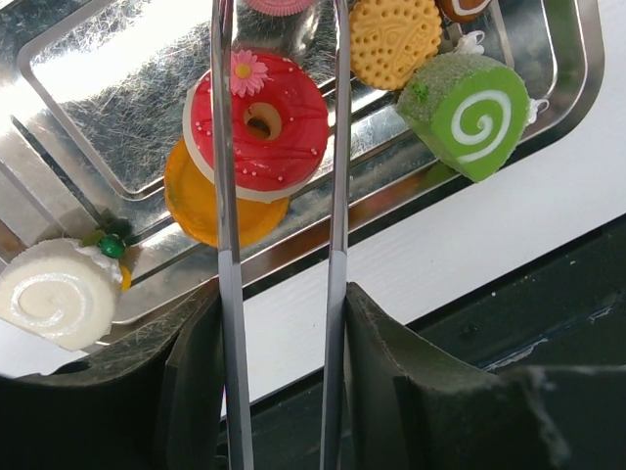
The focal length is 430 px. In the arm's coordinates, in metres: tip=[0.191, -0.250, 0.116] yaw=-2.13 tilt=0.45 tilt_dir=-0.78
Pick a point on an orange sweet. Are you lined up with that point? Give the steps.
Orange sweet: pixel (190, 190)
Spot straight below the gripper: (279, 212)
Error right in the picture ≈ -0.043 m
Error up in the picture ≈ 0.013 m
Picture right, in the arm's axes = (cos(yaw), sin(yaw)) = (cos(-2.13), sin(-2.13)) = (-0.531, -0.848)
Picture up, in the arm's axes = (-sin(yaw), cos(yaw)) = (0.848, -0.531)
Move = error right * picture right + error up * picture up = -0.043 * (-0.531, -0.848) + 0.013 * (0.848, -0.531) = (0.034, 0.030) m
Target = tip + move = (0.191, -0.250) + (0.034, 0.030) = (0.225, -0.220) m
Length of the move = sqrt(0.034^2 + 0.030^2) = 0.045 m
Lined up (within 0.02 m)? 0.045 >= 0.02, so no
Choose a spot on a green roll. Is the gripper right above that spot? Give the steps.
Green roll: pixel (464, 105)
Spot straight below the gripper: (279, 212)
Error right in the picture ≈ 0.084 m
Error up in the picture ≈ 0.051 m
Picture right, in the arm's axes = (cos(yaw), sin(yaw)) = (cos(-2.13), sin(-2.13)) = (-0.531, -0.848)
Picture up, in the arm's axes = (-sin(yaw), cos(yaw)) = (0.848, -0.531)
Move = error right * picture right + error up * picture up = 0.084 * (-0.531, -0.848) + 0.051 * (0.848, -0.531) = (-0.001, -0.098) m
Target = tip + move = (0.191, -0.250) + (-0.001, -0.098) = (0.190, -0.348) m
Length of the move = sqrt((-0.001)^2 + (-0.098)^2) = 0.098 m
Lined up (within 0.02 m)? 0.098 >= 0.02, so no
